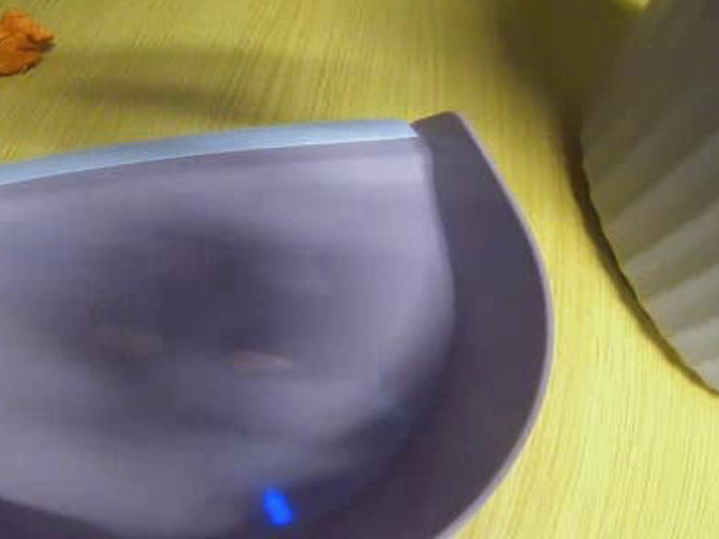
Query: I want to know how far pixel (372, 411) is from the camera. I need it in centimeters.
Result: About 16.2 centimeters.
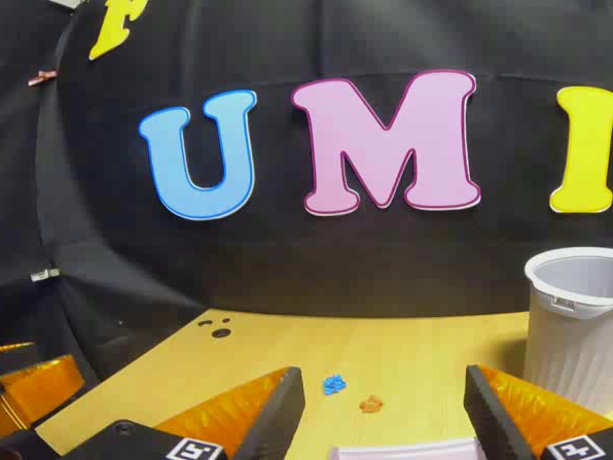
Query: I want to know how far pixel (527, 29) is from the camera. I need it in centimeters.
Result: About 42.4 centimeters.
